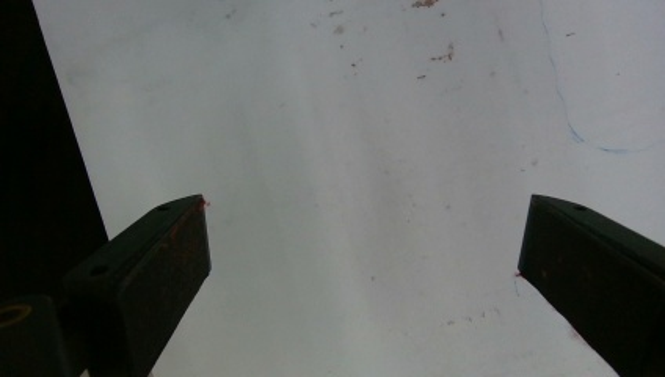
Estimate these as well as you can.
<question>Can you tell how far the spot at (261, 303) is from the camera in inches?</question>
<answer>11.1</answer>
<question>Depth estimate for the spot at (632, 140), please. In inches, please.</question>
<answer>9.4</answer>
<question>How distant is the spot at (287, 157) from the spot at (460, 79) in inches?</question>
<answer>5.5</answer>
<question>How far does the camera sit from the spot at (422, 27) in inches?</question>
<answer>9.7</answer>
<question>Figure out the depth difference between the spot at (79, 167) and the closer spot at (643, 106)
In inches, please.</question>
<answer>1.8</answer>
